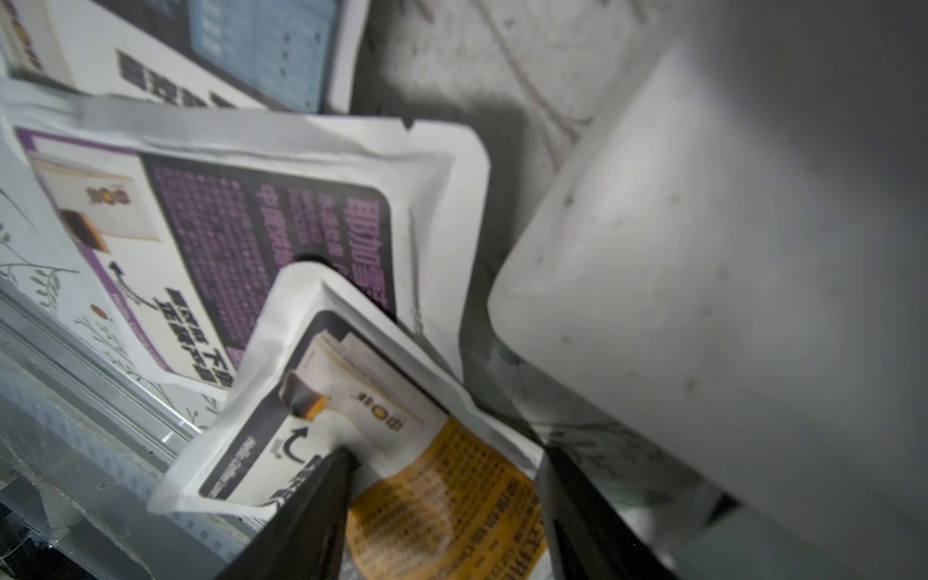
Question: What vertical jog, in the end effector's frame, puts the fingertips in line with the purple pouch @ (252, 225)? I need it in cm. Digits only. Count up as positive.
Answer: 6.6

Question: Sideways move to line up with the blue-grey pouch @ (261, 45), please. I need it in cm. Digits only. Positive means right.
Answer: -3.3

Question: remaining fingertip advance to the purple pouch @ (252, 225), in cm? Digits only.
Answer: 0.9

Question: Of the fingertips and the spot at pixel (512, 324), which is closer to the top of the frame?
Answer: The spot at pixel (512, 324).

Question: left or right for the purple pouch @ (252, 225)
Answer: left

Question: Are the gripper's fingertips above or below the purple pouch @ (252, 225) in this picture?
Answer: Below.

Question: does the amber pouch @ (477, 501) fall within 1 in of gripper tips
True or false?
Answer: True.

